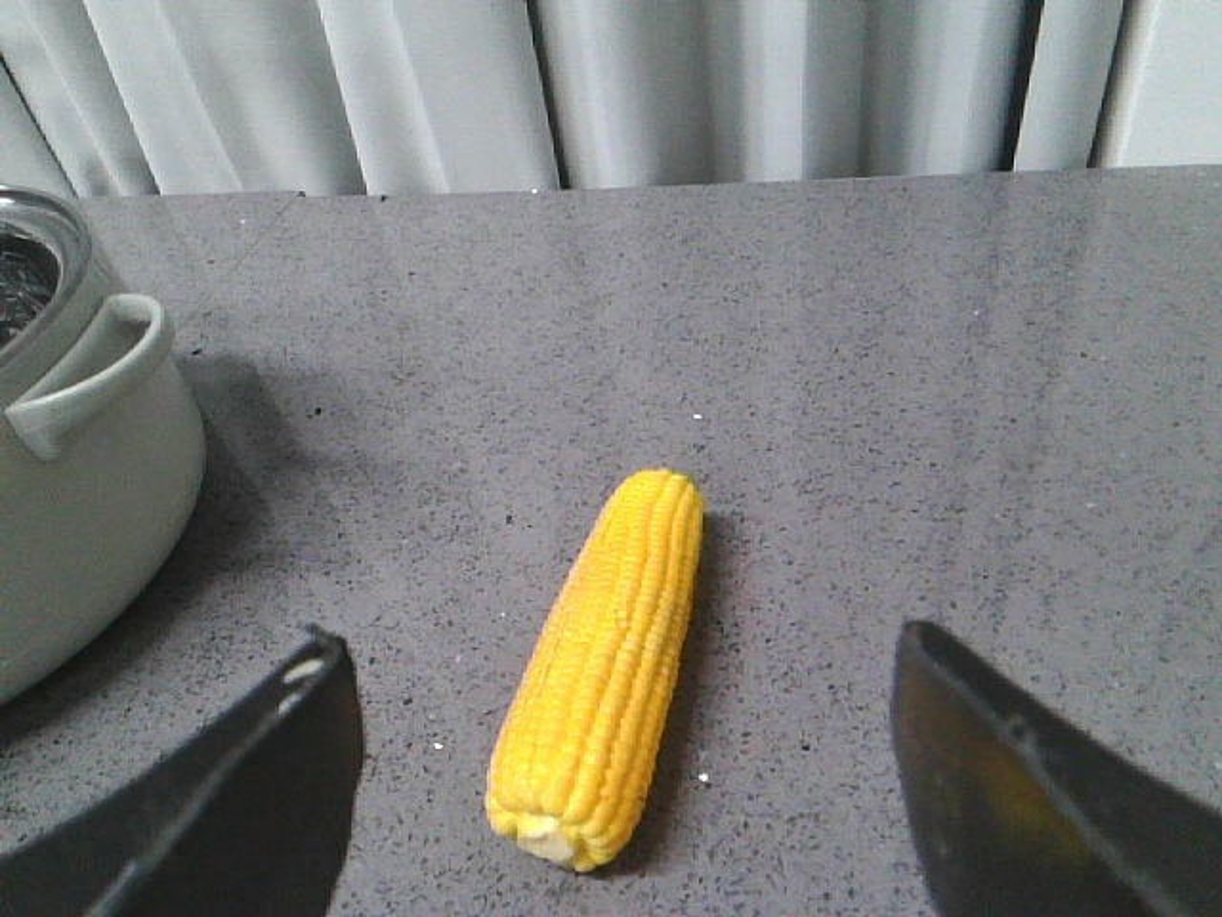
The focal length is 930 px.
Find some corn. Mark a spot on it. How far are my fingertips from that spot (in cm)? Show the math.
Where the fingertips would meet: at (623, 692), depth ≈ 11.7 cm
Corn: at (602, 660), depth ≈ 30.5 cm
Ahead = object depth - fingertip depth = 30.5 - 11.7 = 18.8 cm
Right of the fingertips ≈ -0.6 cm
Down from the fingertips ≈ 4.0 cm
Distance = √(ahead² + right² + down²) = √(18.8² + (-0.6)² + 4.0²) = 19.2 cm
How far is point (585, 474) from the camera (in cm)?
44.3
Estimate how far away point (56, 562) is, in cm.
35.2
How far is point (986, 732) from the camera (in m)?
0.087
